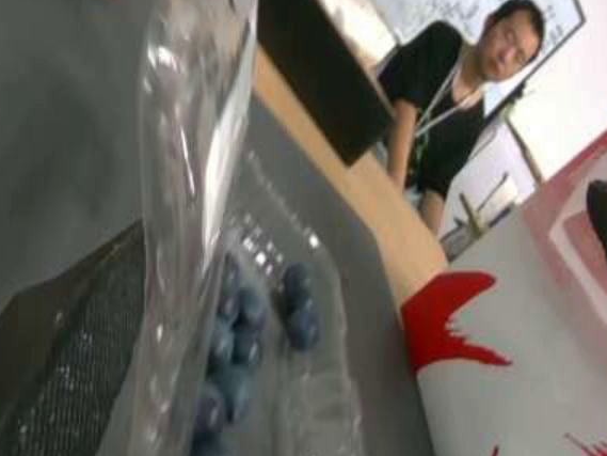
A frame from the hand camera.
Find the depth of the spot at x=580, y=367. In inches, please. Estimated at 13.5 inches.
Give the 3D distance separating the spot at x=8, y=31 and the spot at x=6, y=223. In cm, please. Around 8.6 centimetres.
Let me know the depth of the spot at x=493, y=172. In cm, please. Estimated at 300.2 centimetres.
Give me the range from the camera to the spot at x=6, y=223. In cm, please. About 18.6 centimetres.
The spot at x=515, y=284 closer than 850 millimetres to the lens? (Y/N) Y
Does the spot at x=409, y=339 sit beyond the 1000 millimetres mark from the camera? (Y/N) N
